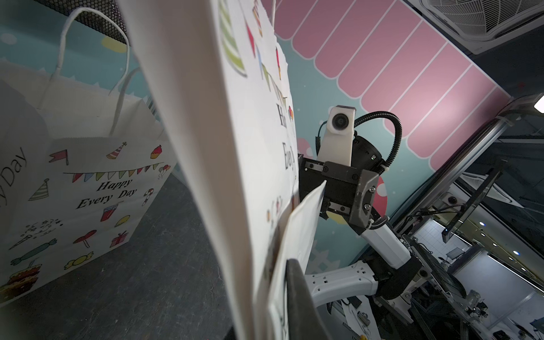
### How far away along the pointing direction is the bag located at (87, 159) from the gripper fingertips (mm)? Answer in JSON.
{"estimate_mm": 149}

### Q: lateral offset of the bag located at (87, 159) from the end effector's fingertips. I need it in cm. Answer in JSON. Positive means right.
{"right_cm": -23.0}

